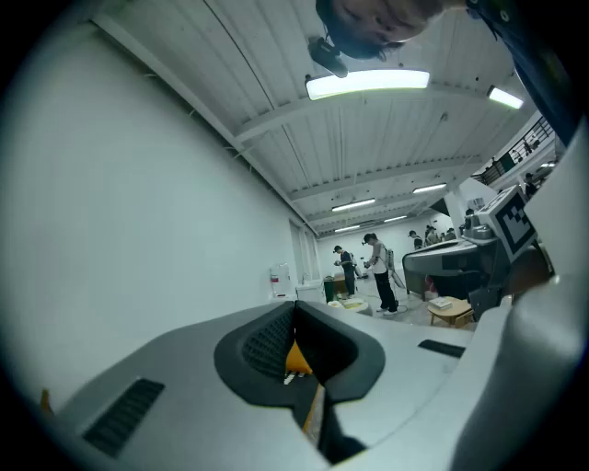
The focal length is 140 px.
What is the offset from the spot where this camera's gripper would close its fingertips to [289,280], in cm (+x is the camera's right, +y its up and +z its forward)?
(-6.6, -63.7, 181.9)

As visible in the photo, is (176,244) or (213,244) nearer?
(176,244)

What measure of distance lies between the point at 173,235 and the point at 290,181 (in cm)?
257.6

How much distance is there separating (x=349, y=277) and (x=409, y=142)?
3945 mm

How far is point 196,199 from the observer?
1015 mm

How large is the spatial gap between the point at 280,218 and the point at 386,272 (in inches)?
101.18

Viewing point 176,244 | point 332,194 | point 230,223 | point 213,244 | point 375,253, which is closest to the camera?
point 176,244

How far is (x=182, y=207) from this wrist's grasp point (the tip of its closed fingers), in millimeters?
1160

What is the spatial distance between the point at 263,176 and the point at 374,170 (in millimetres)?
2578

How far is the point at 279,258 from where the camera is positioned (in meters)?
2.497

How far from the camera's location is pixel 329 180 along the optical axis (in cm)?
314.3

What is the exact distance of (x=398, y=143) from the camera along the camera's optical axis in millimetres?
2012

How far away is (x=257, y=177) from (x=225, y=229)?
135.8cm

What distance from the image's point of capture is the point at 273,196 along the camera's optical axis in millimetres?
2938

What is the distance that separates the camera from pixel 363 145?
207.8cm

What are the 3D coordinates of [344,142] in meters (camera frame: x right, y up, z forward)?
(0.844, 1.493, 1.969)

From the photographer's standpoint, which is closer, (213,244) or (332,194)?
(213,244)

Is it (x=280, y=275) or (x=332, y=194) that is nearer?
(x=280, y=275)

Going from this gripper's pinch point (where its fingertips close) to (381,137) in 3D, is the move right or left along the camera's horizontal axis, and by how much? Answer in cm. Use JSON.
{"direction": "right", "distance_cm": 151.1}

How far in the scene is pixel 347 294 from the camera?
4.124 meters

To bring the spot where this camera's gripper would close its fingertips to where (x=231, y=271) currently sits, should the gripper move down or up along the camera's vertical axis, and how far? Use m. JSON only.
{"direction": "down", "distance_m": 0.333}

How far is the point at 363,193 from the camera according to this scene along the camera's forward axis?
154.35 inches

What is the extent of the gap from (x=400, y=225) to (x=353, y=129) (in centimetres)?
460.8

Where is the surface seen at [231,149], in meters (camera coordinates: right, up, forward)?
(-0.827, 1.111, 1.596)

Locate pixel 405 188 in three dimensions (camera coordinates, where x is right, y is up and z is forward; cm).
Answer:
(373.9, 148.3, 376.6)

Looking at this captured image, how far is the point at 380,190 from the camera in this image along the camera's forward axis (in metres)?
3.817

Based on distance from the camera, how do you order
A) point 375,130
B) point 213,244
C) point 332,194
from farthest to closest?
point 332,194 > point 375,130 > point 213,244
